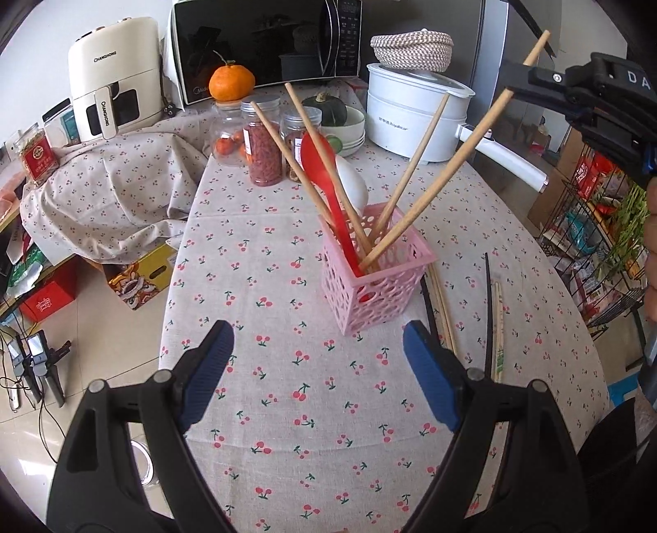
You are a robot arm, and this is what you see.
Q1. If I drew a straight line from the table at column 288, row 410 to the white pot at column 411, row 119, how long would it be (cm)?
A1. 48.6 centimeters.

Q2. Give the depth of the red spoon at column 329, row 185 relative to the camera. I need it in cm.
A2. 19.2 centimeters.

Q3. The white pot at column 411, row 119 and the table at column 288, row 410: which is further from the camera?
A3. The white pot.

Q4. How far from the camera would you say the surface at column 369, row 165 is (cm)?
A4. 45.7 centimeters.

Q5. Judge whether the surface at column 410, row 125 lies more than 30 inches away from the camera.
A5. No.

